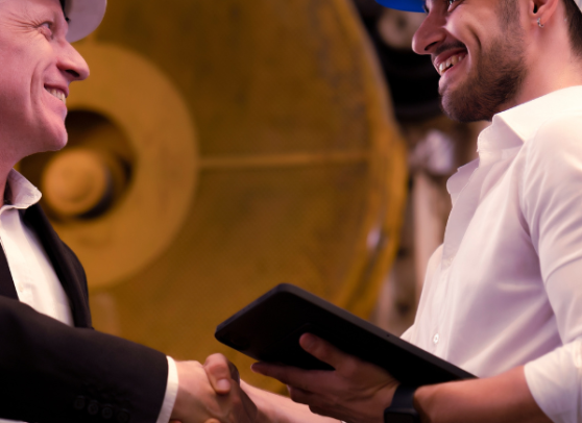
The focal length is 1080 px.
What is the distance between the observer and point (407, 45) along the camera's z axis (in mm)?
5093

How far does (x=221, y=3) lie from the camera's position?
14.1 ft

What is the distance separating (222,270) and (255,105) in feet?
2.13

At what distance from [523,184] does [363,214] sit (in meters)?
2.34

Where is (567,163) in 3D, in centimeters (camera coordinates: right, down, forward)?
(41, -7, 163)

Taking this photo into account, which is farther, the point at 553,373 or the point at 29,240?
the point at 29,240

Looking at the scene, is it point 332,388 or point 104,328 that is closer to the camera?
point 332,388

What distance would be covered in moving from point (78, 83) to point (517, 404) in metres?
2.95

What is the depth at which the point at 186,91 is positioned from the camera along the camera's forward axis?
4233mm

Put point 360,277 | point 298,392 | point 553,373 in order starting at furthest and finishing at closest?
point 360,277 > point 298,392 > point 553,373

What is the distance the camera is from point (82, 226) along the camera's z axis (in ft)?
13.5

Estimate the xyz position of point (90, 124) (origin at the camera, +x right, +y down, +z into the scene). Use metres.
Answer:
(-0.79, -0.34, 4.21)

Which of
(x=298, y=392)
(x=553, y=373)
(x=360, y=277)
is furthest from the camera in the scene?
(x=360, y=277)

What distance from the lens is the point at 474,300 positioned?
1.75 m

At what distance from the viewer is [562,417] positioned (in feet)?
5.09

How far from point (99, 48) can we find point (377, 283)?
1.42 metres

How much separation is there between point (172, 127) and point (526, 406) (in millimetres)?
2807

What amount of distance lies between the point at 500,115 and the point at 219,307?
240 centimetres

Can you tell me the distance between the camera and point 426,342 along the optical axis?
1903 millimetres

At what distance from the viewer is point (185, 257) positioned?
13.6 ft

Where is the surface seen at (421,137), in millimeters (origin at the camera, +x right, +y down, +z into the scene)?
(622, -355, 5179)

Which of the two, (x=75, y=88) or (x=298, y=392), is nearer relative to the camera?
(x=298, y=392)

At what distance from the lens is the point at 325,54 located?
4144 millimetres
